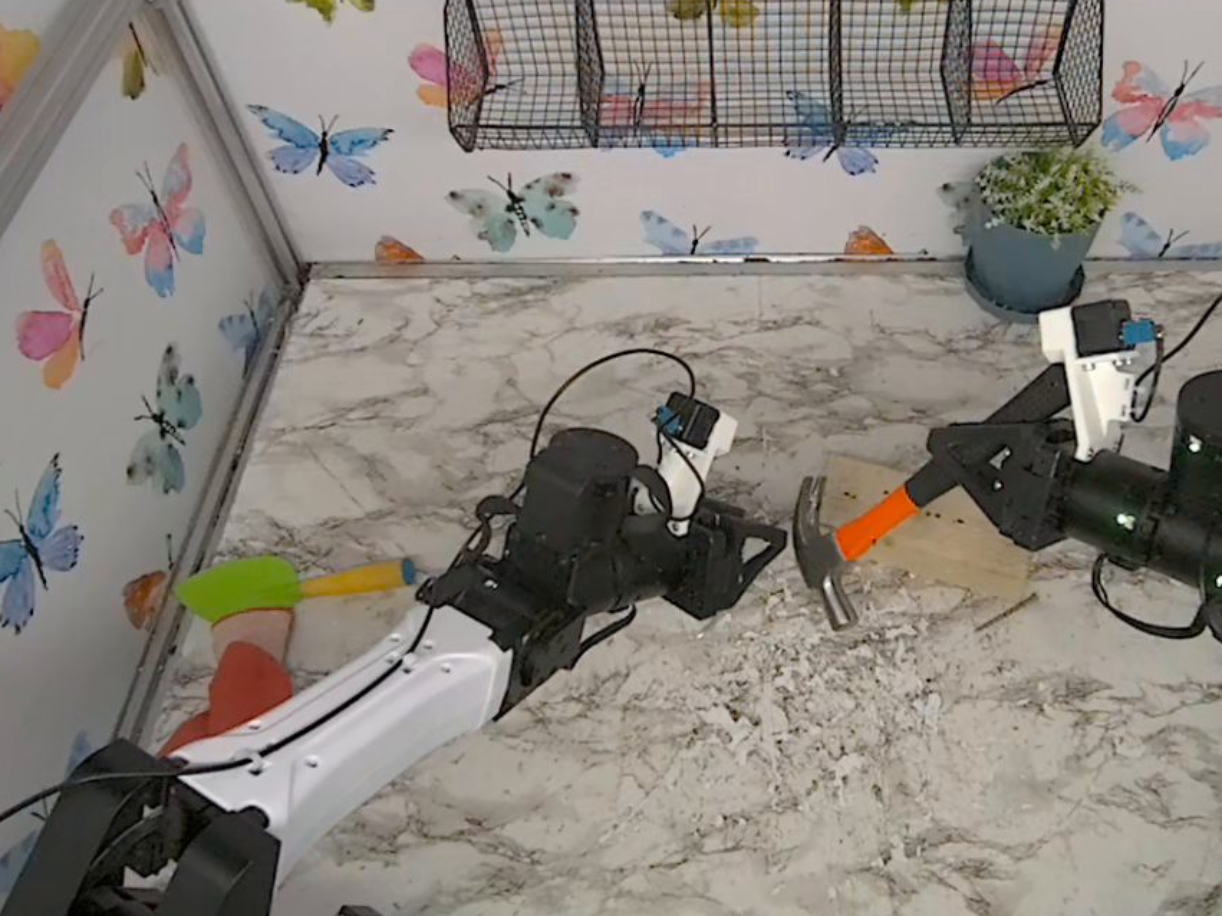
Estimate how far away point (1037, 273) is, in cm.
118.1
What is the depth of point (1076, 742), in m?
0.893
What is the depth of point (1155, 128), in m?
1.148
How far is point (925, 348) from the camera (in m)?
1.166
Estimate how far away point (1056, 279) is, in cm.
118.0
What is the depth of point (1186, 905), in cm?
81.7
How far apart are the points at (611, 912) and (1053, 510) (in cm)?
46.8
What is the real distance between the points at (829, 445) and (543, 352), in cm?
32.6
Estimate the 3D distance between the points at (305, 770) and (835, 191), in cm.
86.4
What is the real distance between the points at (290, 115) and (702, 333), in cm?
48.1
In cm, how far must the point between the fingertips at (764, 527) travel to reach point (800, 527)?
5.9
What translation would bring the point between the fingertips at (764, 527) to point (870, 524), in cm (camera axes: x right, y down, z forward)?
7.2, -1.5, -9.4
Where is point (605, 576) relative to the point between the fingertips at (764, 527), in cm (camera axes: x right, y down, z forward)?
-10.5, 1.2, -13.3
